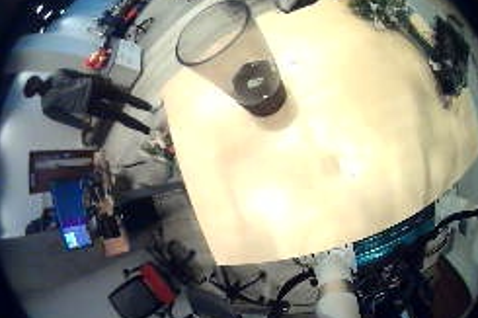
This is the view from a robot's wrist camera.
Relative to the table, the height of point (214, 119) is 0.0 cm.
